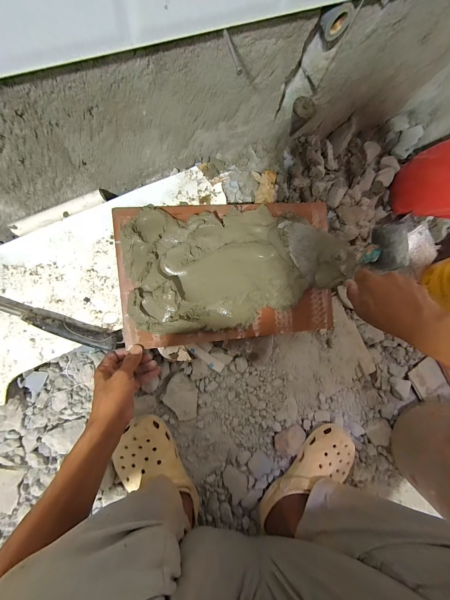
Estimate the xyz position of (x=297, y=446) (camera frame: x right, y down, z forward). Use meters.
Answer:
(0.155, 0.315, 0.495)

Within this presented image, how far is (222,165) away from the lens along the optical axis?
1.431 ft

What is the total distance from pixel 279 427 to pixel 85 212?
0.569 metres

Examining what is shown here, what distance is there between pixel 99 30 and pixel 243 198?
0.307 metres

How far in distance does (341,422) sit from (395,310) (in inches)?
14.17

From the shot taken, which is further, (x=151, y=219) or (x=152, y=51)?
(x=151, y=219)

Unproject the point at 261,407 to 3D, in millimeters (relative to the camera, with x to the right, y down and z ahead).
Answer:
(79, 235, 504)

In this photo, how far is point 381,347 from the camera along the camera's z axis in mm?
588

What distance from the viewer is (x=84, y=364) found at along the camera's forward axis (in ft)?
1.461

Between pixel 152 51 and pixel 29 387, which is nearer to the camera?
pixel 152 51

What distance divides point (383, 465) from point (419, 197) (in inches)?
24.97

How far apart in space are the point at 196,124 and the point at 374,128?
54.4cm

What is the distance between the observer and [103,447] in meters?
0.319

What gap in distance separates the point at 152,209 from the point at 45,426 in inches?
18.17

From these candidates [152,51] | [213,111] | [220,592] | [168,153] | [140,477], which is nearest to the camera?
[152,51]

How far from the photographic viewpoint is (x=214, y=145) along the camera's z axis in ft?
1.361

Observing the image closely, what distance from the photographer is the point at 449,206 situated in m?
0.480

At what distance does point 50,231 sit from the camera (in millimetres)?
388

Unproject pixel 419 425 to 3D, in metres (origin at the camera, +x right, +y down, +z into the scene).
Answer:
(0.404, 0.261, 0.478)

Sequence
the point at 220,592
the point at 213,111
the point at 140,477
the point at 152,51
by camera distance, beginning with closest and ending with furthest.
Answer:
the point at 152,51 → the point at 220,592 → the point at 213,111 → the point at 140,477

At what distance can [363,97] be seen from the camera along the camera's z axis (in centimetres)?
48.0

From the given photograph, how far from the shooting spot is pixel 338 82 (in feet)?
1.294

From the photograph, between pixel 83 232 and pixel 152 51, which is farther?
pixel 83 232
